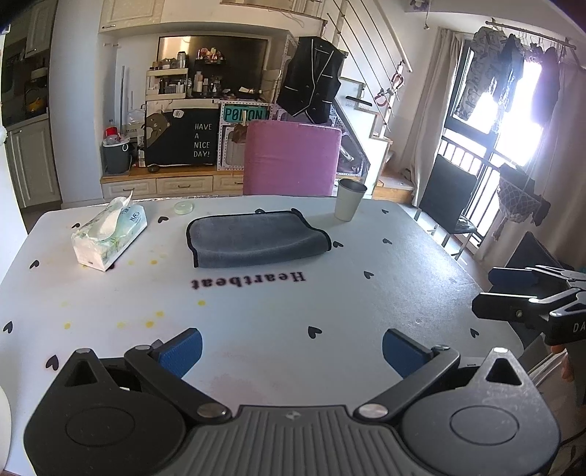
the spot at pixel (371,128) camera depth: 2.19m
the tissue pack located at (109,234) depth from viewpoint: 0.45m
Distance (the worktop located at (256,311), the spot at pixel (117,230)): 0.33m
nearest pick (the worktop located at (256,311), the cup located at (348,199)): The worktop
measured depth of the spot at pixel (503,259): 1.98m
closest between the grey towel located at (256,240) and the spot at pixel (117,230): The spot at pixel (117,230)
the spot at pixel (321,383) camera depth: 0.37m
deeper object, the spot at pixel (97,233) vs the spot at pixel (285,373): The spot at pixel (97,233)
